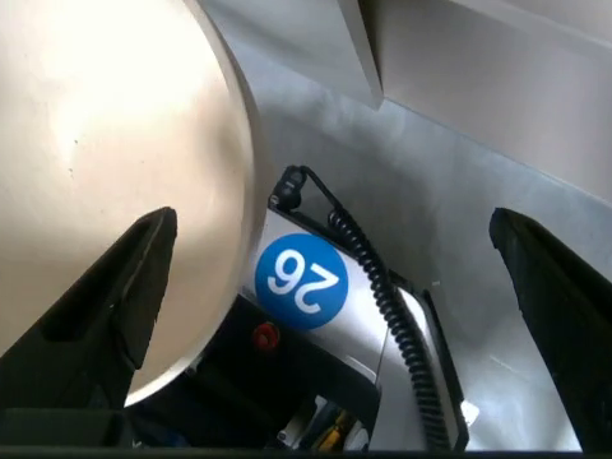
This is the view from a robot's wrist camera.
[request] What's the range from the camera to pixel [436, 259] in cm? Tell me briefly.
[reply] About 62.6 cm.
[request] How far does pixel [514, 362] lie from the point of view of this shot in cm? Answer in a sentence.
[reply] The camera is 60.6 cm from pixel [514, 362].
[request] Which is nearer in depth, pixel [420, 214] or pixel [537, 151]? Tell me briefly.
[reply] Pixel [537, 151].
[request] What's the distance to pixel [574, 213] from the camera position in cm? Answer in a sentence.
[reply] I'd say 57.6 cm.
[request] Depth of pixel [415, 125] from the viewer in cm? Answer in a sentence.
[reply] That's 62.1 cm.
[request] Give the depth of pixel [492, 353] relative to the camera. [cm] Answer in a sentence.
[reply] Pixel [492, 353] sits about 61.4 cm away.
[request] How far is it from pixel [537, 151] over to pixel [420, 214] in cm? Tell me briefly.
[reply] Roughly 18.3 cm.
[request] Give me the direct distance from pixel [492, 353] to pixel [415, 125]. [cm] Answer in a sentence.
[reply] It comes to 35.8 cm.
